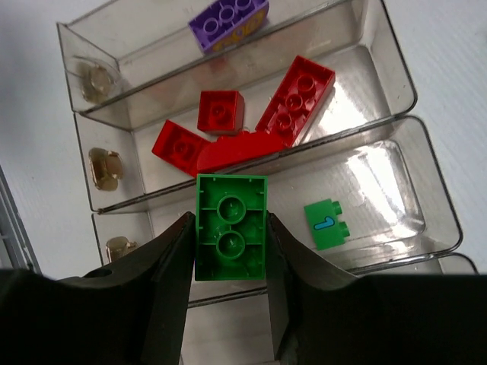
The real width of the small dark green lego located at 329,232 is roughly 1.9 cm.
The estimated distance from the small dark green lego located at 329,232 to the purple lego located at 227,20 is 18.3 cm.
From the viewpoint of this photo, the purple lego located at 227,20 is 23.9 cm away.
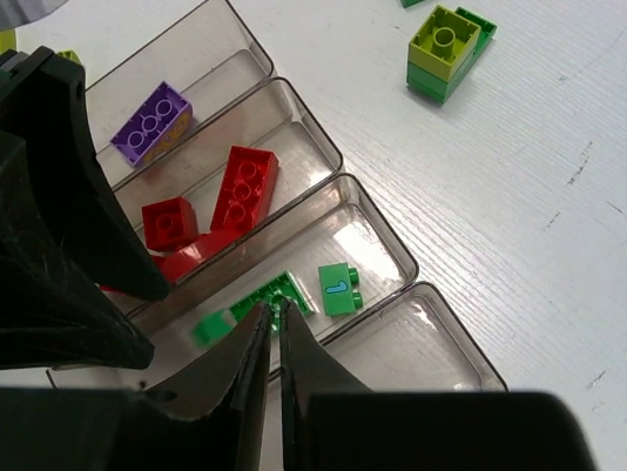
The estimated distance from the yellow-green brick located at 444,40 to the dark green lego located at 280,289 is 19.4 cm.
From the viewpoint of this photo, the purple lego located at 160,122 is 35.0 cm away.
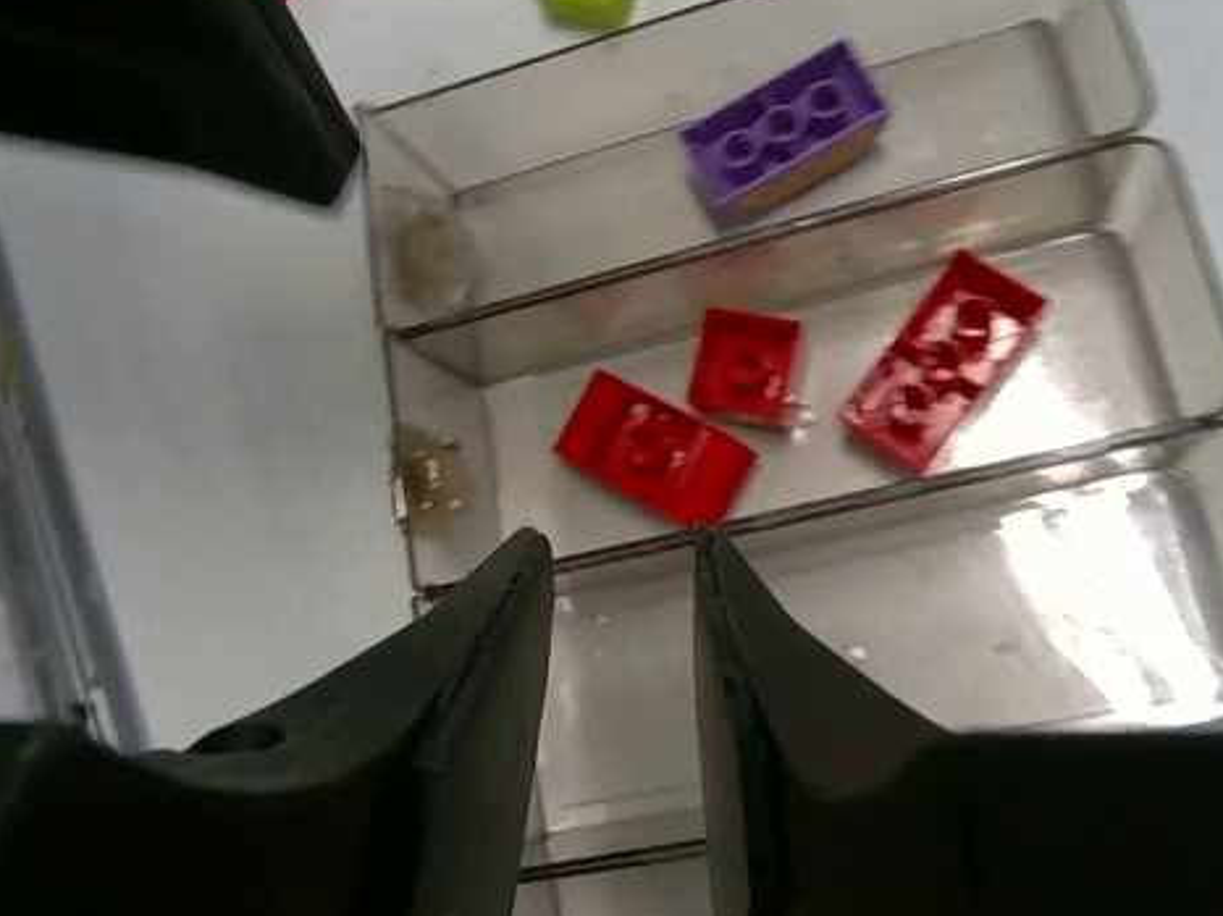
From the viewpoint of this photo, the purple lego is 33.6 cm away.
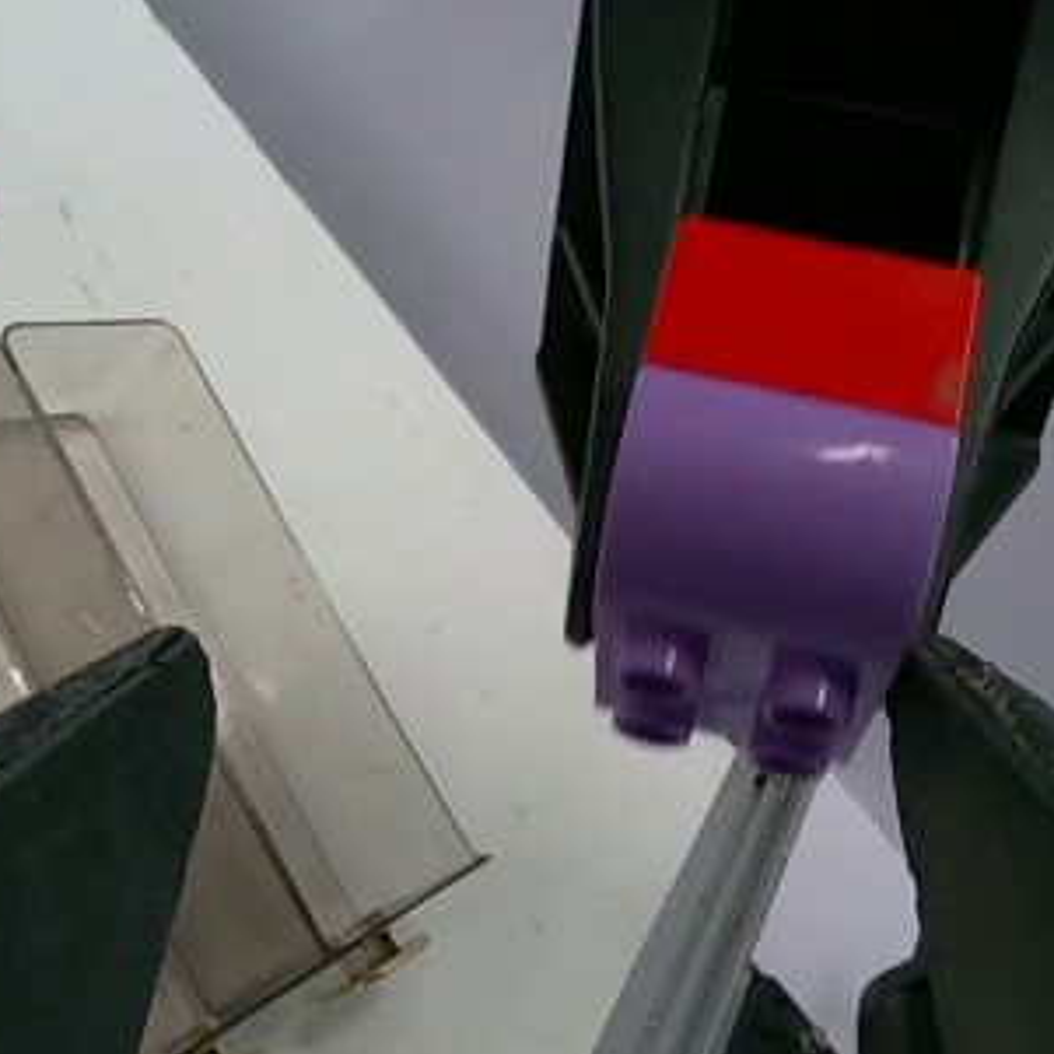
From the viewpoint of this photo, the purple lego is 13.1 cm away.
